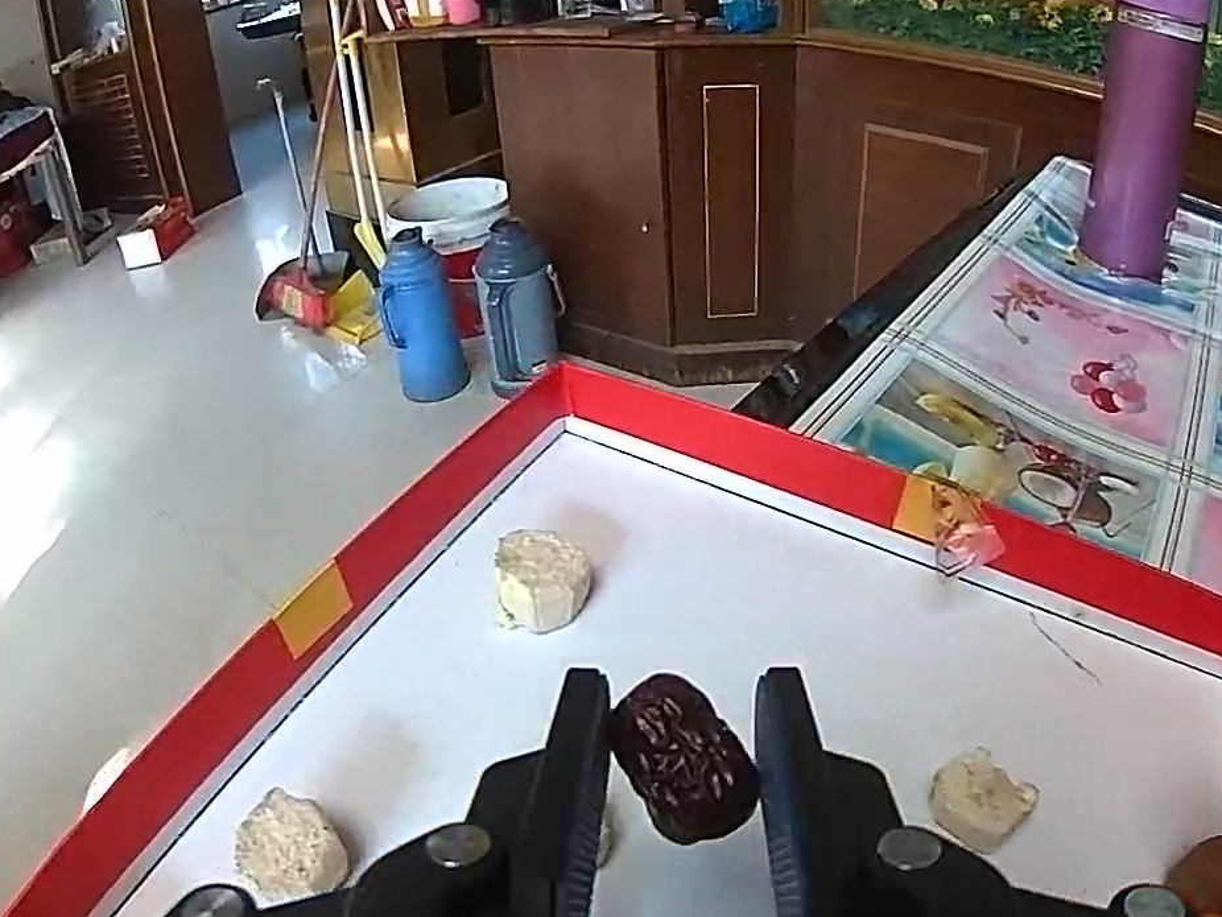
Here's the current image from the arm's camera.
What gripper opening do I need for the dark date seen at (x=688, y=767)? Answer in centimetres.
1.7
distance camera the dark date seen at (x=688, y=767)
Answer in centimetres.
11.4
